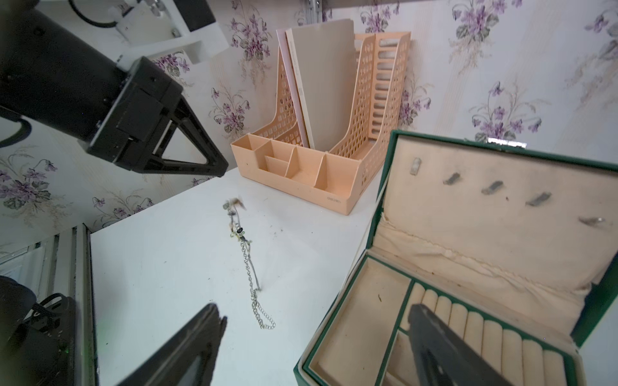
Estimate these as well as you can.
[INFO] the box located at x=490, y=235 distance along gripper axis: 14.5 cm
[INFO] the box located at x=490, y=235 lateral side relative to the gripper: Right
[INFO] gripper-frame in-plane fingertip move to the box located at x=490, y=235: 20.9 cm to the right, 6.8 cm down
